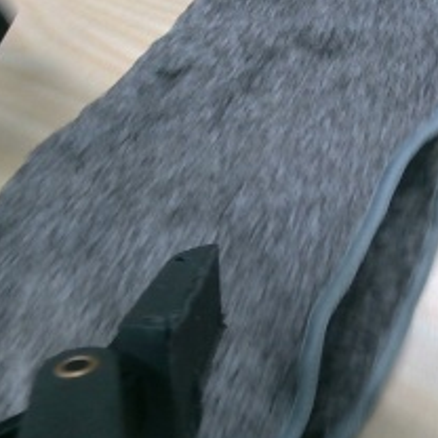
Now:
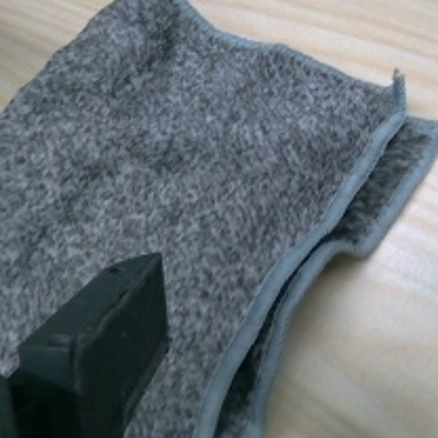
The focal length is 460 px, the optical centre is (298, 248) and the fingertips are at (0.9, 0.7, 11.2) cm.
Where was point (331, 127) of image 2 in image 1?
out of view
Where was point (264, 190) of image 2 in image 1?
[418, 65]
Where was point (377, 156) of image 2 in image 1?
out of view
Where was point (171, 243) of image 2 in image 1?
[344, 103]
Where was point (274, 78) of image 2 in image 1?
out of view
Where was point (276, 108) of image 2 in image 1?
[413, 14]
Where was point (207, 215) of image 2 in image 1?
[371, 84]
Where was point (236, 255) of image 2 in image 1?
[405, 107]
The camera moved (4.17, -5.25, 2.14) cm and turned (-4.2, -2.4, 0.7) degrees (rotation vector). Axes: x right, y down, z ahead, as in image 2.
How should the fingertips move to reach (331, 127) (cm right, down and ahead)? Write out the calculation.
Same point in image 1: out of view, so can't triangulate
Depth by eye ≈ 16.4 cm
Right of the camera = (x − centre x) × depth / focal length = (331 − 298) × 16.4 / 460 = 1.2 cm
Down from the camera = (y − centre y) × depth / focal length = (127 − 248) × 16.4 / 460 = -4.3 cm
Offset = (right, down, depth) − fingertips = (1.2, -4.3, 16.4) − (0.9, 0.7, 11.2) = (0.3, -5.0, 5.2) cm
If I closed now, would that point be between the fingertips? no
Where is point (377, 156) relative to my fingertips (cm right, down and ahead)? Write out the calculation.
Same point in image 1: out of view, so can't triangulate
Depth by eye ≈ 15.7 cm
Right of the camera = (x − centre x) × depth / focal length = (377 − 298) × 15.7 / 460 = 2.7 cm
Down from the camera = (y − centre y) × depth / focal length = (156 − 248) × 15.7 / 460 = -3.1 cm
Offset = (right, down, depth) − fingertips = (2.7, -3.1, 15.7) − (0.9, 0.7, 11.2) = (1.8, -3.8, 4.5) cm
If I closed now, would that point be between the fingertips? no
